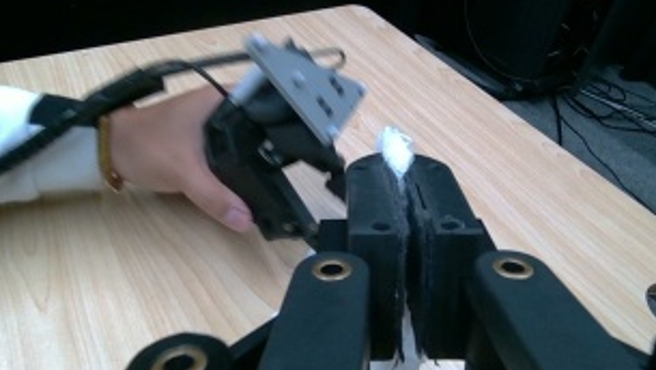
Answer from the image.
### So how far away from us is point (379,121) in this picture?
It's roughly 19.1 in from the lens.

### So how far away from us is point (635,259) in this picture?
It's roughly 15.0 in from the lens.

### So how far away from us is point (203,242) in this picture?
It's roughly 14.1 in from the lens.

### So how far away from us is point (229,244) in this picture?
It's roughly 14.1 in from the lens.

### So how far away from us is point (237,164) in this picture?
It's roughly 11.3 in from the lens.

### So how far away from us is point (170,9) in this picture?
It's roughly 44.5 in from the lens.

